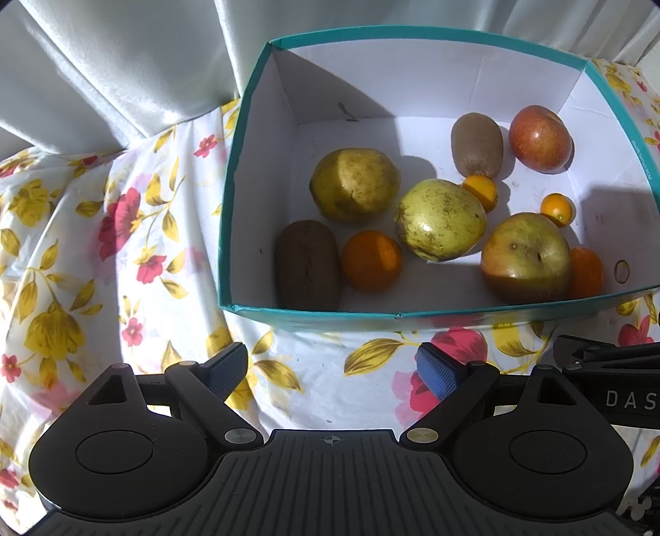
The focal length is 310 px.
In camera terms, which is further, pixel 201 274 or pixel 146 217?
pixel 146 217

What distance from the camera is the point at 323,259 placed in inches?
8.00

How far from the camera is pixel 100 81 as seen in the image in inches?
7.65

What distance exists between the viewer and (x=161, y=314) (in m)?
0.24

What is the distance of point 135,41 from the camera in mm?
175

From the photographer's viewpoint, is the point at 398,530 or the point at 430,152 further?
the point at 430,152

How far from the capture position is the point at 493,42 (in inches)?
6.44

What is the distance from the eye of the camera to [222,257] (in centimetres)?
13.4

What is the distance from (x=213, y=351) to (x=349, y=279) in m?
0.12

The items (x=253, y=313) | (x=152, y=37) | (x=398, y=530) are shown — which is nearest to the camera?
(x=398, y=530)

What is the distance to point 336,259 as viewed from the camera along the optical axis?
209 mm

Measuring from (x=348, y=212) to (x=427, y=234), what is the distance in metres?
0.06

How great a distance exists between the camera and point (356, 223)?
0.22 m

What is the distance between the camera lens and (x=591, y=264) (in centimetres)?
17.2

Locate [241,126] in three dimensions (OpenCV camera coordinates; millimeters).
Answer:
(-51, -84, 159)

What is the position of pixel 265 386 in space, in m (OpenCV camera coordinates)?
(-0.049, 0.085, 0.216)

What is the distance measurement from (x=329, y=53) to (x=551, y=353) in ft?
0.95

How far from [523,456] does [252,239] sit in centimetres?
16.2

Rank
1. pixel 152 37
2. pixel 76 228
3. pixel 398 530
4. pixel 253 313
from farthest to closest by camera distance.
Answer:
pixel 76 228 → pixel 152 37 → pixel 253 313 → pixel 398 530

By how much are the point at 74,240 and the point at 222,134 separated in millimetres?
207

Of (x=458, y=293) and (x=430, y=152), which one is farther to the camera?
(x=430, y=152)

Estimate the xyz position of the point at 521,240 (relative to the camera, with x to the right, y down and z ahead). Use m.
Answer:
(0.120, -0.020, 0.167)

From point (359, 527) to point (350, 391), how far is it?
7.10 inches
